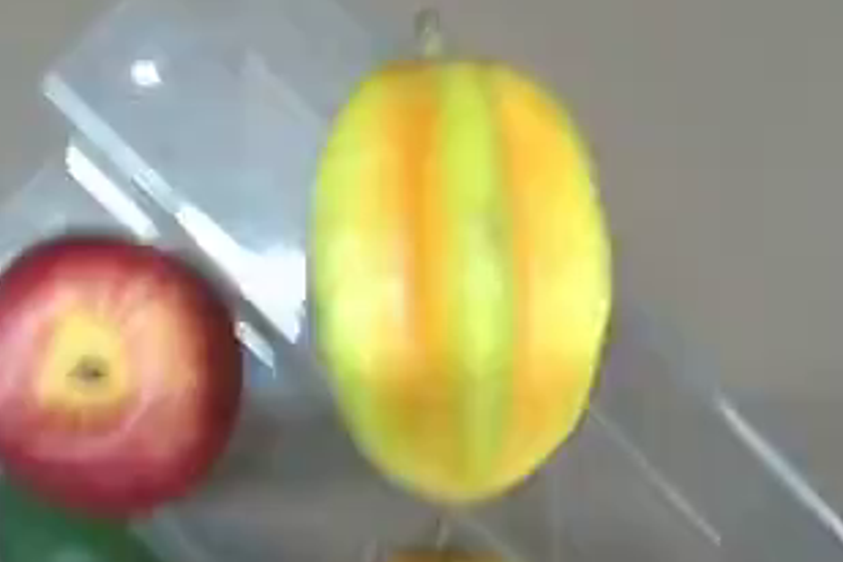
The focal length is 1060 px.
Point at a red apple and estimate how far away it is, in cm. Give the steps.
Position in the image: (102, 369)
Opposite edges: (67, 504), (132, 244)
Apparent span = sqrt((132 - 67)**2 + (504 - 244)**2) = 268 px
Actual span ~ 7.1 cm
Distance = focal length * actual span / apparent span = 1060 * 7.1 / 268 = 28.1 cm
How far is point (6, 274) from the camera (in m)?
0.281
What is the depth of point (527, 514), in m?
0.448
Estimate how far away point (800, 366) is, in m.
0.450
